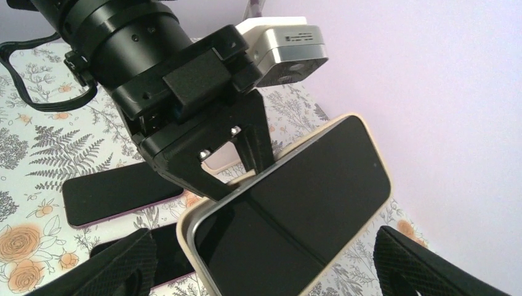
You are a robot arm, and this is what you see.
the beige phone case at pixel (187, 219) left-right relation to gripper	left
